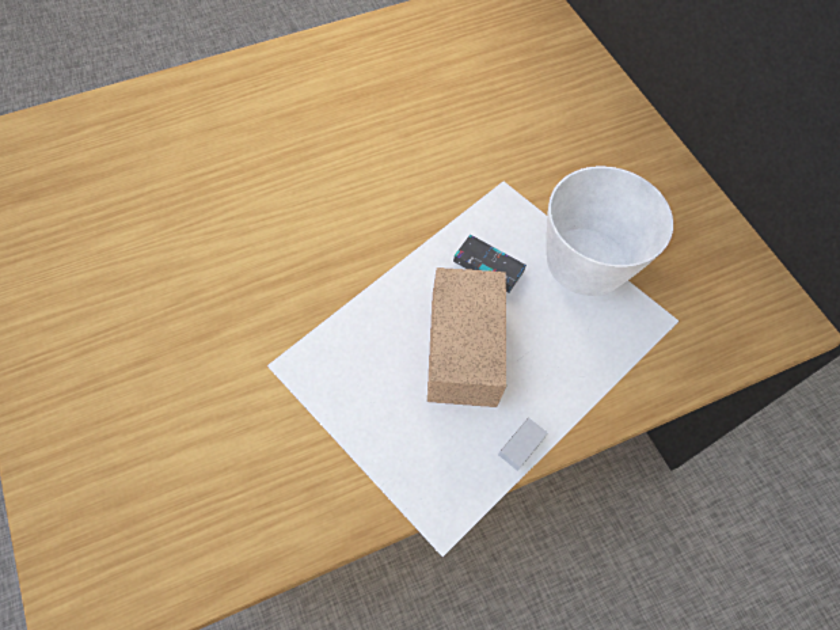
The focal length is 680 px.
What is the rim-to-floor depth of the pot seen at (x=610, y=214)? 12 cm
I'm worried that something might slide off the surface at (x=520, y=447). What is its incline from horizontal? 0°
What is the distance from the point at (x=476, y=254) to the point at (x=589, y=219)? 19 cm
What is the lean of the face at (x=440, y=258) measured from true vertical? 90°
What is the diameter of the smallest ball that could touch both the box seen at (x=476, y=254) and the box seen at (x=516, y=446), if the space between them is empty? 21 cm
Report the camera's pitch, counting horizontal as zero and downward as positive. 61°
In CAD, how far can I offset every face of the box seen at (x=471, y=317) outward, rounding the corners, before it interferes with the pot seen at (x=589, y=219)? 8 cm
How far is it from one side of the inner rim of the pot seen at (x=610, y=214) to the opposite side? 17 cm
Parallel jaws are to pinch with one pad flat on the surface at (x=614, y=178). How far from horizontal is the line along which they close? 8°
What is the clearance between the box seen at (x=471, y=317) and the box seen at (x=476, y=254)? 2 cm
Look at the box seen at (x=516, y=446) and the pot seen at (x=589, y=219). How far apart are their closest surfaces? 22 cm
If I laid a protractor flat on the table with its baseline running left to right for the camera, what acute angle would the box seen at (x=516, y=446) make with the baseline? 50°
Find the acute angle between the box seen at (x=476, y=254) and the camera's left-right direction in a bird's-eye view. 33°
